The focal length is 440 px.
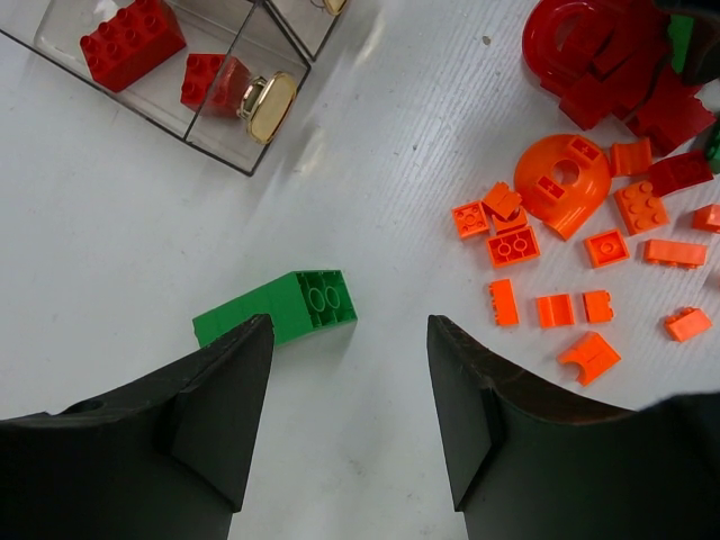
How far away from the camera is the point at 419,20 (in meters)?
0.26

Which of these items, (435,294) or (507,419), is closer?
(507,419)

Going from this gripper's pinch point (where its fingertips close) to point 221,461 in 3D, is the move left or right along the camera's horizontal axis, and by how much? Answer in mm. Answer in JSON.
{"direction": "left", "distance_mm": 26}

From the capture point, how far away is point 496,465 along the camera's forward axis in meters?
0.07

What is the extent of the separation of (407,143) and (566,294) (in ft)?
0.39

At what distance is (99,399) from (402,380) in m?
0.18

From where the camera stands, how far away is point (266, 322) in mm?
143

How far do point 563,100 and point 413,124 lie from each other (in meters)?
0.08

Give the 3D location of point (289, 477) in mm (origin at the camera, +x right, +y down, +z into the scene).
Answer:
(-44, 120, 261)

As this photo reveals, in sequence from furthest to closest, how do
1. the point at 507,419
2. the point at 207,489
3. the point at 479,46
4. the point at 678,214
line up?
the point at 479,46
the point at 678,214
the point at 207,489
the point at 507,419

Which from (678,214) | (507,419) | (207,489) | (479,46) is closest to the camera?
(507,419)

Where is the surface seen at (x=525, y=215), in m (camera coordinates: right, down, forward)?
(0.082, -0.030, 0.220)

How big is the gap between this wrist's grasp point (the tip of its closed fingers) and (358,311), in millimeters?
106

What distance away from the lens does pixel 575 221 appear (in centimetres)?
22.2

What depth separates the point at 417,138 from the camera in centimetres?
25.1

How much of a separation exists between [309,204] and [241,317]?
0.265 feet

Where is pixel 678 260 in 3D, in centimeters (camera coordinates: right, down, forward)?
(15.1, -0.8, 20.8)

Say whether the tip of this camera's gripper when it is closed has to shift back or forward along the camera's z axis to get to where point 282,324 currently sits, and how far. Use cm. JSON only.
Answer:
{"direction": "forward", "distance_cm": 7.1}

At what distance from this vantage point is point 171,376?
9.2cm

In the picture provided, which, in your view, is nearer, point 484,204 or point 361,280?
point 484,204

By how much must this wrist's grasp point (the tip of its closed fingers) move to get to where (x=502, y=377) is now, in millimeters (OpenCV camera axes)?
(34, 4, -60)

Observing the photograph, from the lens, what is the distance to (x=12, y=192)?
330mm

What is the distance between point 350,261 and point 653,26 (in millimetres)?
190

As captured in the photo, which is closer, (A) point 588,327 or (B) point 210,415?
(B) point 210,415

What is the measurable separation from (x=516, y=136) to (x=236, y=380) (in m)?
0.20

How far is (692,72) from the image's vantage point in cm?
19.0

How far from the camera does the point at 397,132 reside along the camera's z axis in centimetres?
25.5
